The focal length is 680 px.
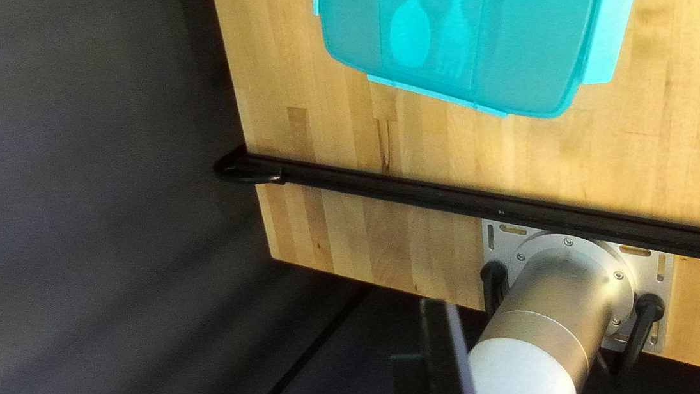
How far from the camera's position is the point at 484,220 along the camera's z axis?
71.9 centimetres

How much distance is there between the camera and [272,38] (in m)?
0.782

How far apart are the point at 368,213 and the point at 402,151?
111 mm

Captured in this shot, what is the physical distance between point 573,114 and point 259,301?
63.0 cm

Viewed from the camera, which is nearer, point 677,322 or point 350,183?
point 677,322

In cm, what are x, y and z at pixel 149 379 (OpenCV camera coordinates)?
(-27.0, 24.9, 92.7)

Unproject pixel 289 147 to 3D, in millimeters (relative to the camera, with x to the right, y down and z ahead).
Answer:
(-75, -62, 860)

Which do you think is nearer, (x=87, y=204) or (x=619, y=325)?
(x=619, y=325)

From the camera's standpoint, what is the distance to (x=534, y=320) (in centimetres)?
49.8

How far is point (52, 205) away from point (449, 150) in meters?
0.451

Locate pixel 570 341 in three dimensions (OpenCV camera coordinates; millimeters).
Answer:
(168, 110, 497)

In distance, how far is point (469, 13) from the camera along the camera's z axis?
0.615 metres

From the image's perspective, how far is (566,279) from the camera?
21.45 inches

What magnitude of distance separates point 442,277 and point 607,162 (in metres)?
0.271

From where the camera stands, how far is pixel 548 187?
66.2cm

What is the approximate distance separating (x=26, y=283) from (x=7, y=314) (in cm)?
3.8

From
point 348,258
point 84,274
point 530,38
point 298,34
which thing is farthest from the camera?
point 348,258

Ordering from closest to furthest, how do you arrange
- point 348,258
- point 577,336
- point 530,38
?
point 577,336, point 530,38, point 348,258

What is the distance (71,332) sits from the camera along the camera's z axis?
32.57 inches

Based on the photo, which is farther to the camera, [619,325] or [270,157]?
[270,157]

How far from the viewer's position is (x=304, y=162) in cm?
85.7

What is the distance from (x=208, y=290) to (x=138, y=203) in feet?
0.596

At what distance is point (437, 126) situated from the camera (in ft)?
2.322
